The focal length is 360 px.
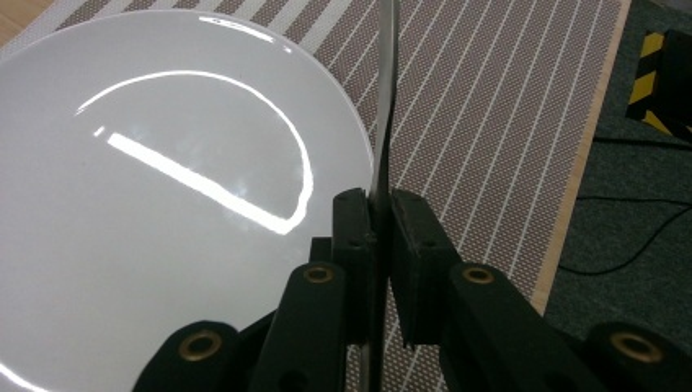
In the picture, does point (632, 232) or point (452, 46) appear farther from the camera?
point (632, 232)

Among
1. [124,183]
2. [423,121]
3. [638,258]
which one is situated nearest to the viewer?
[124,183]

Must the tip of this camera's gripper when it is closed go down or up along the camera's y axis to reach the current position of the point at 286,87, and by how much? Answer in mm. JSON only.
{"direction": "up", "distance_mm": 61}

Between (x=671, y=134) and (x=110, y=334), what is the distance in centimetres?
122.2

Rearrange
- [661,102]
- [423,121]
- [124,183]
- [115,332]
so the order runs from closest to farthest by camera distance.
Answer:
[115,332], [124,183], [423,121], [661,102]

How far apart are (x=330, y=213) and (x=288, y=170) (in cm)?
3.0

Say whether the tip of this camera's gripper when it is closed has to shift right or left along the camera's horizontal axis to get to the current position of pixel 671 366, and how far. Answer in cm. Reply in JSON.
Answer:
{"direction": "right", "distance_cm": 3.8}

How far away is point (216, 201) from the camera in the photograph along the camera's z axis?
164 millimetres

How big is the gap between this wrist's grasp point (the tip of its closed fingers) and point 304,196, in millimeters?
59

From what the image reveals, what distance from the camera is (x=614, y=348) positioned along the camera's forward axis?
0.054 m

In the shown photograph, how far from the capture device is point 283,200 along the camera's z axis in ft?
0.539

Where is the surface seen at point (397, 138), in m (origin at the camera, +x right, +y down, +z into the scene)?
(0.027, -0.030, 0.184)

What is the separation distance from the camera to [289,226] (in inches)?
6.29

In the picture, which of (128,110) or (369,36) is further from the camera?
(369,36)

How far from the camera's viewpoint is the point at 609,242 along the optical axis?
803 millimetres

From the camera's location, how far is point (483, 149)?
0.184 m

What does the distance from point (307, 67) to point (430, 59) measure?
0.244 ft

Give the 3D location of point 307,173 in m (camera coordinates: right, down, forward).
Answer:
(-0.017, -0.010, 0.167)

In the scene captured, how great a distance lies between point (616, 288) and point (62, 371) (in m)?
0.954

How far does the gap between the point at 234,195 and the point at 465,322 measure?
0.128 meters

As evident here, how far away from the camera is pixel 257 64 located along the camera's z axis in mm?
180

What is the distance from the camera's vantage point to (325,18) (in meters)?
0.211

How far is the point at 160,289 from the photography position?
0.489ft

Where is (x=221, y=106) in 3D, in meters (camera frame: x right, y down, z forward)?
(-0.062, -0.045, 0.179)

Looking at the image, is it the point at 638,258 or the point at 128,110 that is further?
the point at 638,258

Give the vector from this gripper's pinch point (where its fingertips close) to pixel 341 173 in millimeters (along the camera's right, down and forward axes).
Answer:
(-10, -16, 50)

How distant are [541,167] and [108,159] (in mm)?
215
